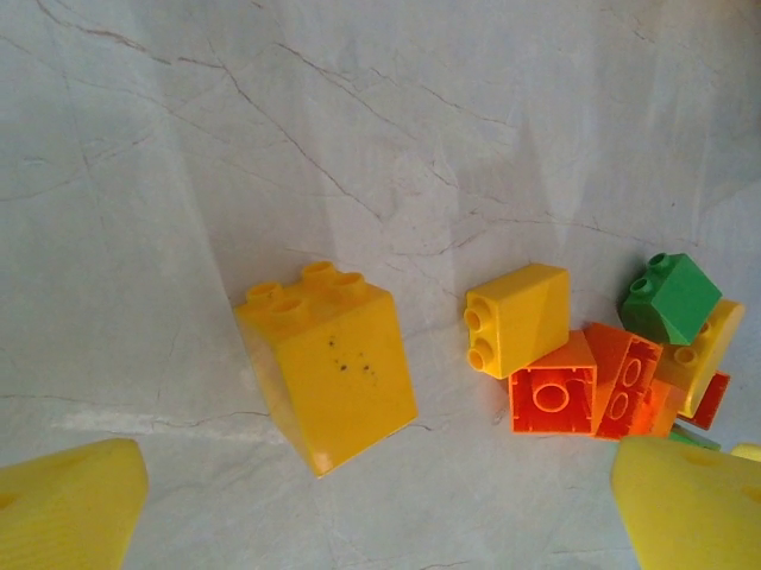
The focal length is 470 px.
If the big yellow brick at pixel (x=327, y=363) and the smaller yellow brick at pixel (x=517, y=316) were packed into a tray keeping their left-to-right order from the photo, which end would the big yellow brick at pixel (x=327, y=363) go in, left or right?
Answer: left
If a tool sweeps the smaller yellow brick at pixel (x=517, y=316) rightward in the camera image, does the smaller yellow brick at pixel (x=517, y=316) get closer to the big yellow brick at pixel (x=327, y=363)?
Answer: no
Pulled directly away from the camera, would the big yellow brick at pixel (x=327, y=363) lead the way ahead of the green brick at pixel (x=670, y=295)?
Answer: no
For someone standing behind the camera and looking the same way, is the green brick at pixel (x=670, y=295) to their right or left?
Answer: right
